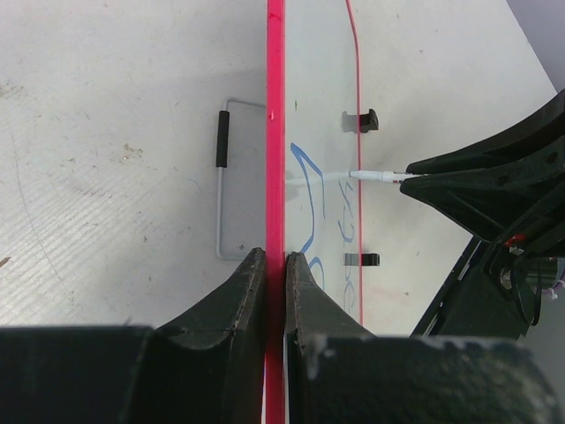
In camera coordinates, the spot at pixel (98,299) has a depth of 30.2 centimeters.
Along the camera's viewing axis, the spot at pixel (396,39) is 46.9 centimeters out.
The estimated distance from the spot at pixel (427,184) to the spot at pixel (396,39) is 27.3 centimeters.
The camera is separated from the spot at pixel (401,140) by 45.8 centimeters.
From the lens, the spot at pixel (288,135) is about 14.5 centimeters away.
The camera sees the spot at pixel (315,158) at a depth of 19.6 centimeters.
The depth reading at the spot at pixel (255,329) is 9.0 centimeters.
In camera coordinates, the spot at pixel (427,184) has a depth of 27.9 centimeters.
